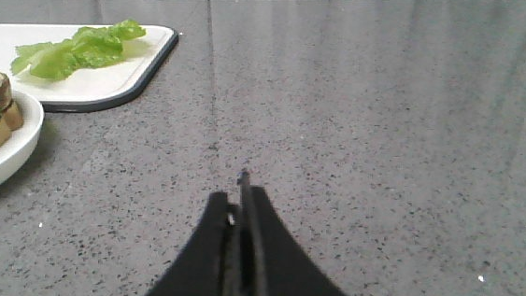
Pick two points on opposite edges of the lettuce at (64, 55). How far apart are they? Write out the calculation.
Real size ≈ 14.3 cm
Endpoints: (11, 71), (145, 32)
Apparent size = √((145 − 11)² + (71 − 32)²) = 140 px
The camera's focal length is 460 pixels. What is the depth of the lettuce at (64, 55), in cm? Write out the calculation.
Depth = focal length × real size ÷ apparent size = 460 × 14.3 ÷ 140 = 47.0 cm
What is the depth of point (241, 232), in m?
0.09
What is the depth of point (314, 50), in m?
0.52
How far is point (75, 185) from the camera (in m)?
0.29
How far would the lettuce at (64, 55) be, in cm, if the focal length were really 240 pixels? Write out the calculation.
Depth = focal length × real size ÷ apparent size = 240 × 14.3 ÷ 140 = 24.5 cm
